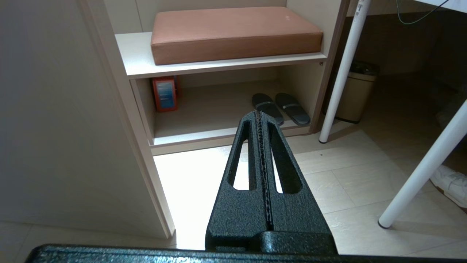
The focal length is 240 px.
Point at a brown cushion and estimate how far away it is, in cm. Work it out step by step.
Pixel: (205, 35)
Edge pixels: (151, 39), (315, 25)
Size in pixels = √((315 − 151)² + (39 − 25)²) = 165 px
Physical size ≈ 69.2 cm
Depth = focal length × physical size ÷ size in pixels = 240 × 69.2 ÷ 165 = 100.7 cm
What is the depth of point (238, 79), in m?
1.552
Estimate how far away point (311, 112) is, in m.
1.212
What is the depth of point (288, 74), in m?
1.417
